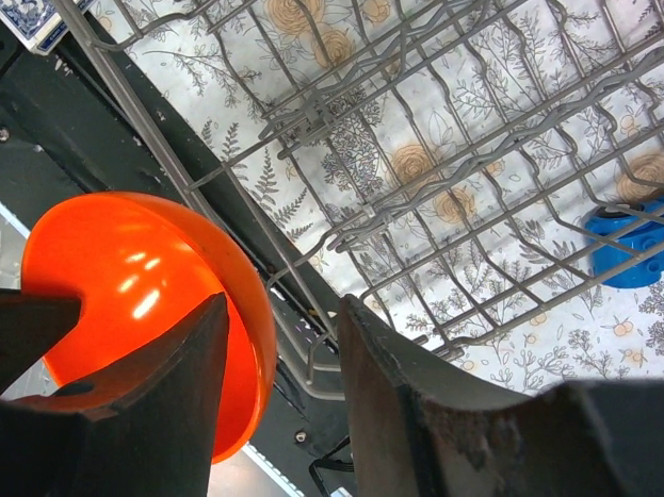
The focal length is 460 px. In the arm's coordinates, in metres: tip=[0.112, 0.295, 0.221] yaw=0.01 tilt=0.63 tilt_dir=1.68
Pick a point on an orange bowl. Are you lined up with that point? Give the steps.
Orange bowl: at (124, 251)
Spot straight below the gripper: (304, 200)
Gap right in the picture ≈ -0.070 m
Gap up in the picture ≈ 0.005 m, after correcting for the viewing angle (in raw pixels, the point is below the landing spot)
Picture right, in the arm's axes = (cos(yaw), sin(yaw)) = (cos(0.01), sin(0.01)) = (1.000, 0.010)
Picture up, in the arm's axes = (-sin(yaw), cos(yaw)) = (-0.010, 1.000)
Move = gap right * picture right + gap up * picture up = -0.070 * (1.000, 0.010) + 0.005 * (-0.010, 1.000) = (-0.070, 0.004) m
Goal = tip + move = (0.112, 0.295) + (-0.070, 0.004) = (0.042, 0.299) m
Length of the move = sqrt((-0.070)^2 + 0.004^2) = 0.070 m
Lined up (within 0.02 m)? 0.070 >= 0.02, so no
